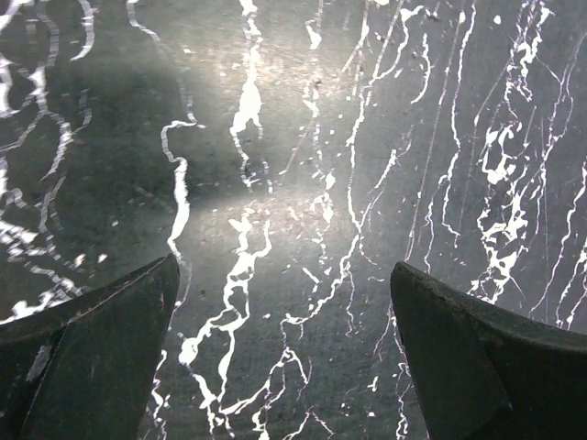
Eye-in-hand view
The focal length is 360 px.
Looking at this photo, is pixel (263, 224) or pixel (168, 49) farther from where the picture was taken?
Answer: pixel (263, 224)
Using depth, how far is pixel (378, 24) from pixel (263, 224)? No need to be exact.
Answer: about 5 inches
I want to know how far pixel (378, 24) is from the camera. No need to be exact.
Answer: about 8 inches
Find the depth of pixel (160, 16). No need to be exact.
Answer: about 7 inches
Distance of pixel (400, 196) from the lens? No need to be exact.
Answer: about 10 inches
